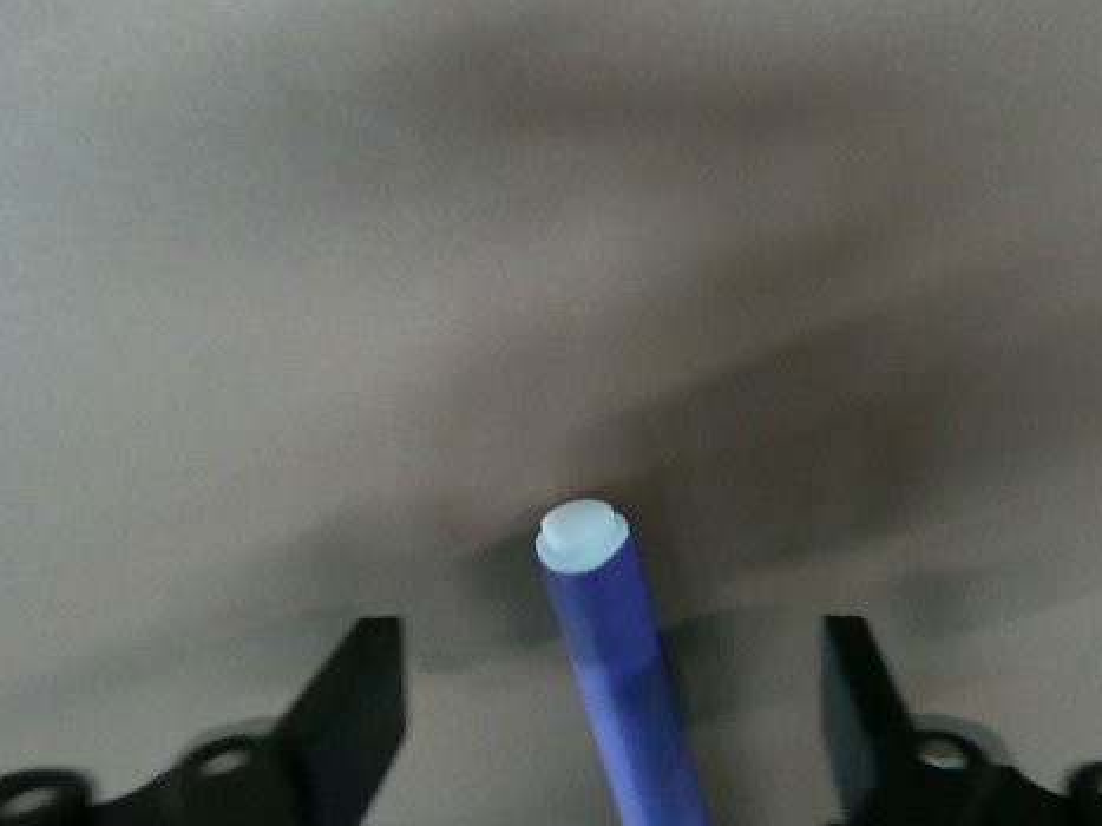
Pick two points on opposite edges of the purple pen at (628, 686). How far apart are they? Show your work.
True size ≈ 1.5 cm
Endpoints: (583, 700), (669, 674)
Size in the image = √((669 - 583)² + (700 - 674)²) = 90 px
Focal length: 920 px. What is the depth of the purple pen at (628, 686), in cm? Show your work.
Depth = focal length × true size / size in the image = 920 × 1.5 / 90 = 15.3 cm
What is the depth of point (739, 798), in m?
0.174
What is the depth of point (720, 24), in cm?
12.2
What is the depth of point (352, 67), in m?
0.123
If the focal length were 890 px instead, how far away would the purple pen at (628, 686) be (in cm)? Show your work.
Depth = focal length × true size / size in the image = 890 × 1.5 / 90 = 14.8 cm
